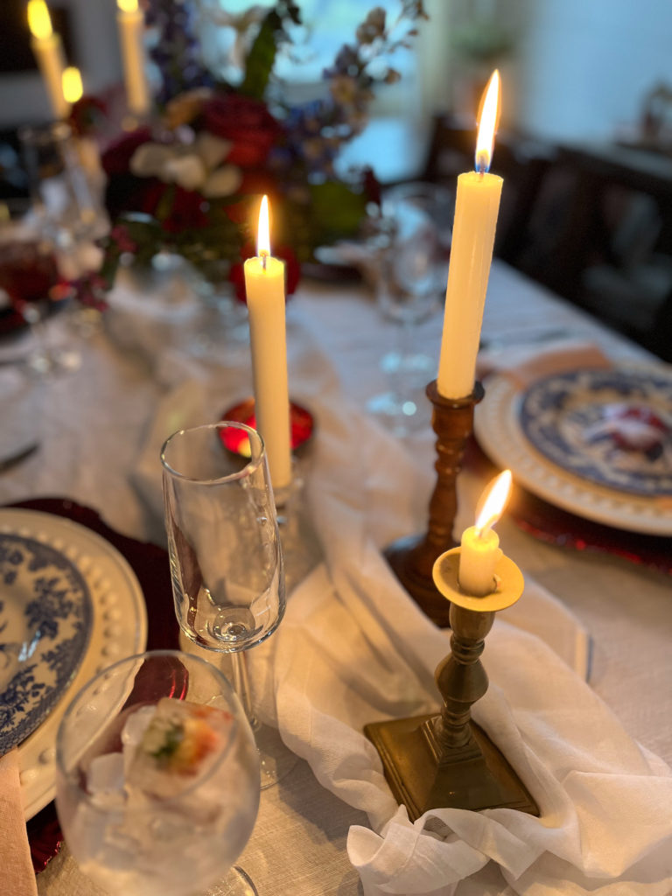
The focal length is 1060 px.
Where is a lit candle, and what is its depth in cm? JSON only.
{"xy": [472, 259], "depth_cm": 55.2}
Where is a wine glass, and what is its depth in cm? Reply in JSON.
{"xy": [226, 557], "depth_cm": 56.8}
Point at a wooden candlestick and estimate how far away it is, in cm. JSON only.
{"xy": [440, 506], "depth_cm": 64.8}
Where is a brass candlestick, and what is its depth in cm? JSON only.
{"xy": [452, 733], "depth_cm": 55.0}
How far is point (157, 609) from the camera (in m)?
0.638
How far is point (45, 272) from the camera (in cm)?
90.0
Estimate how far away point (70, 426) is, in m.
0.879
